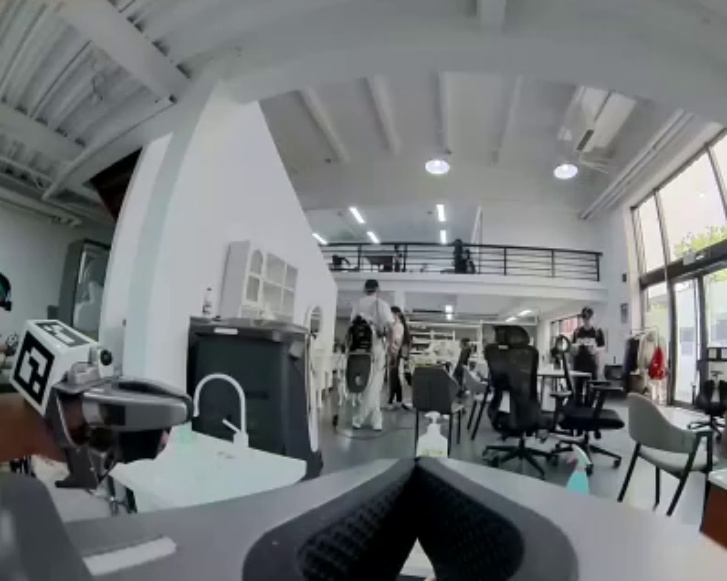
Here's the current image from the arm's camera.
Work out how far the spot at pixel (528, 225) is from the spot at pixel (168, 225). (Unit: m) Return JSON.
=> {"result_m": 7.38}
Find the depth of the spot at pixel (245, 338). (Unit: m) Return JSON.
=> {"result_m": 1.39}
What depth does the camera see the spot at pixel (618, 269) at, in m? Return JSON.
=> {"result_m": 4.68}
